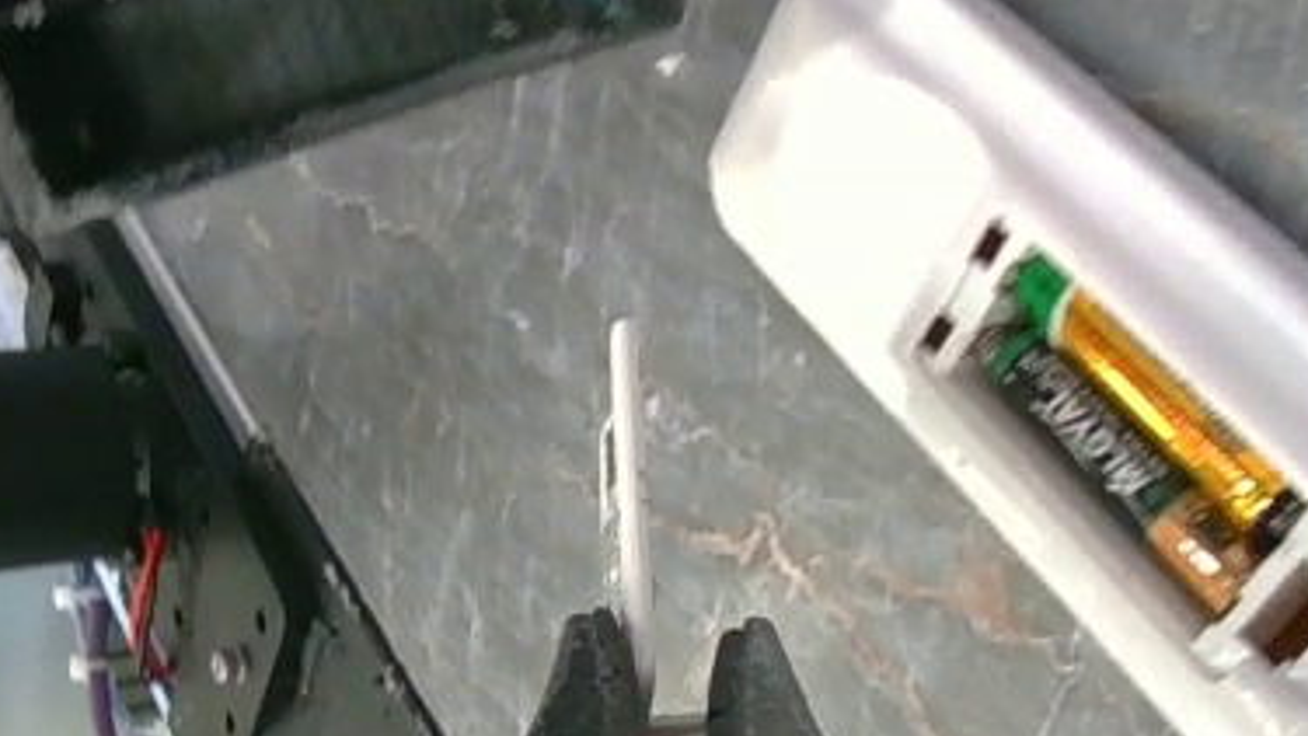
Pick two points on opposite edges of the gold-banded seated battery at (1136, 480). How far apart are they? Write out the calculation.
Real size ≈ 4.4 cm
Endpoints: (993, 326), (1240, 592)
Size in pixels = √((1240 − 993)² + (592 − 326)²) = 363 px
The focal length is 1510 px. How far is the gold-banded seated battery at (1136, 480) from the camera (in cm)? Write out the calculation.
Distance = focal length × real size / size in pixels = 1510 × 4.4 / 363 = 18.3 cm
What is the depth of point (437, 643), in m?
0.34
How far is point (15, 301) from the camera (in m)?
0.53
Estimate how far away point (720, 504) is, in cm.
25.6
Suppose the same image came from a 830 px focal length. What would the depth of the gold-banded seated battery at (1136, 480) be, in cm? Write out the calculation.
Distance = focal length × real size / size in pixels = 830 × 4.4 / 363 = 10.1 cm
